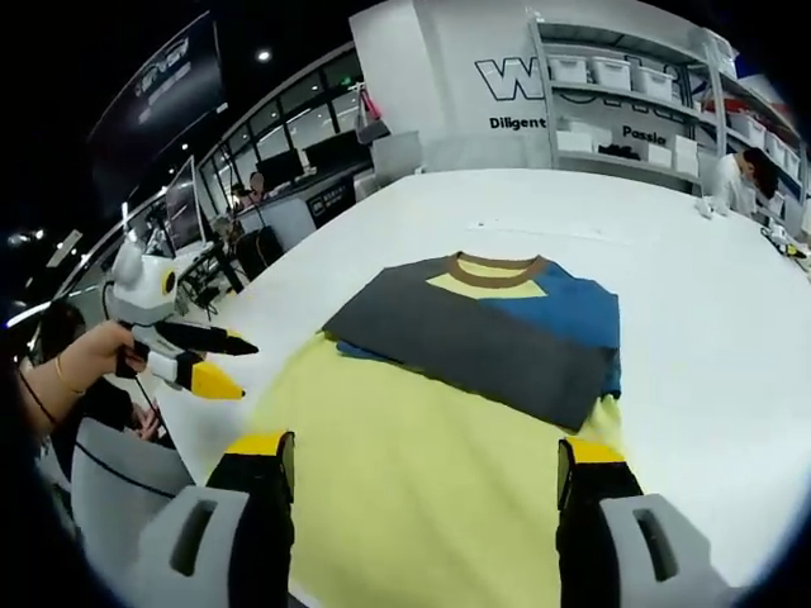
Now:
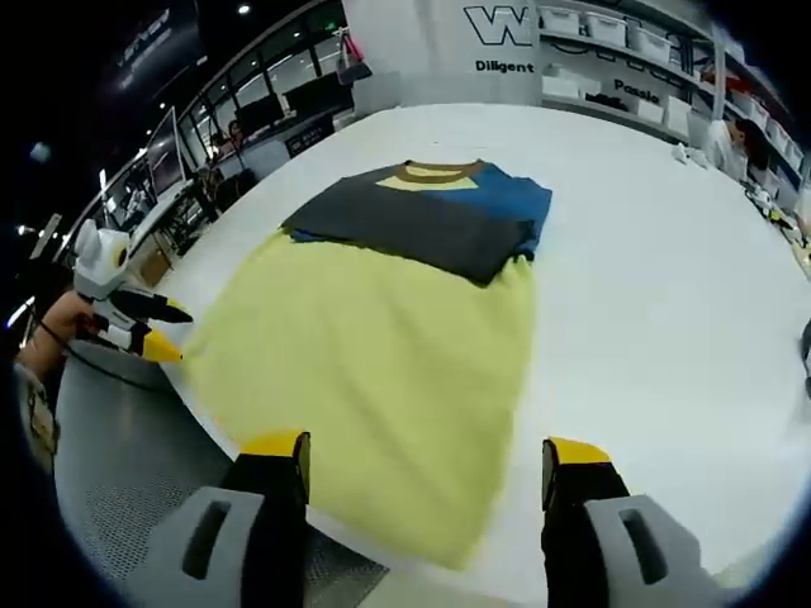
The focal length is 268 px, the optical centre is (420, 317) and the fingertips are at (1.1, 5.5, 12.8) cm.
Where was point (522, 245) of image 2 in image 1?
[610, 381]
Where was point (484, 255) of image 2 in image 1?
[575, 399]
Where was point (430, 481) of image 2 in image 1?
out of view
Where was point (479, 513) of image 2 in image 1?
out of view
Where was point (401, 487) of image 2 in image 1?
out of view
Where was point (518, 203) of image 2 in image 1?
[593, 319]
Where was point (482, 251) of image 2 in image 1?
[571, 393]
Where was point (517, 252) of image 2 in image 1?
[605, 392]
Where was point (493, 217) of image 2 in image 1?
[573, 342]
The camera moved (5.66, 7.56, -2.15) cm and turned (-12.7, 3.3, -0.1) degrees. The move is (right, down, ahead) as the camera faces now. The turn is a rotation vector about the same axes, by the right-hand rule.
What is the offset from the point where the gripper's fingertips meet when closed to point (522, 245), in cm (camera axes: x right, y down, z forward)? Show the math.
In image 1: (610, 381)
Lens distortion: too large to triangulate
Depth ≈ 21.6 cm
Right of the camera ≈ 8.9 cm
Down from the camera ≈ -6.3 cm
From the fingertips = (right, down, depth) − fingertips = (8.9, -6.3, 21.6) − (1.1, 5.5, 12.8) = (7.8, -11.8, 8.8) cm
Between the fingers? no
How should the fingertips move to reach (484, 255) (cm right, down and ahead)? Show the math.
In image 1: (575, 399)
Lens distortion: too large to triangulate
Depth ≈ 22.2 cm
Right of the camera ≈ 5.5 cm
Down from the camera ≈ -5.3 cm
From the fingertips = (right, down, depth) − fingertips = (5.5, -5.3, 22.2) − (1.1, 5.5, 12.8) = (4.4, -10.8, 9.4) cm
Between the fingers? no
